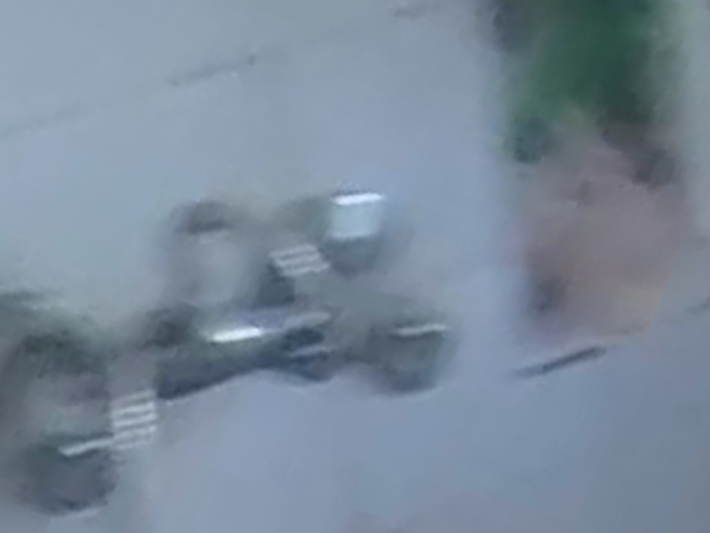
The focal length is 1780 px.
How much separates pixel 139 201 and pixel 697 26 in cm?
33.4

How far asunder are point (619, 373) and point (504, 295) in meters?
0.10

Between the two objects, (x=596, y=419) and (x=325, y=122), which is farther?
(x=596, y=419)

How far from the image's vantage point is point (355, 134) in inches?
33.64

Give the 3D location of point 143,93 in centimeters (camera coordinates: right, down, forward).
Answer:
(-9.4, -7.7, 80.5)

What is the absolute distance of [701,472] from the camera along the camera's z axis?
1.03 metres

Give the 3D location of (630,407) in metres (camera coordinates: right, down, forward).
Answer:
(0.153, 0.078, 0.982)

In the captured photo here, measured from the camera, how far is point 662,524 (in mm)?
1036

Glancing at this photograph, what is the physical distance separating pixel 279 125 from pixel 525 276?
0.16m

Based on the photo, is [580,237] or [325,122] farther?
[580,237]

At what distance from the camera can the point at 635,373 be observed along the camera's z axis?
0.97 meters

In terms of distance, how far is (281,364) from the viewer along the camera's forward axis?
2.628 ft

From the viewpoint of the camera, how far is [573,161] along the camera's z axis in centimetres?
92.8

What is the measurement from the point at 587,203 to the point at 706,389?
0.466ft

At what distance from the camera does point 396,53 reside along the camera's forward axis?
0.85m

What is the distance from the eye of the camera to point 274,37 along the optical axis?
81.2 centimetres

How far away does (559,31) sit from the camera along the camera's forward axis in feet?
3.18

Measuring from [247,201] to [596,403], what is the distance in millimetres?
239

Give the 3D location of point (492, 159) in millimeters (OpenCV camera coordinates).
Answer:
(70, -55, 909)

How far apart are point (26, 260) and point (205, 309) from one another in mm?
84
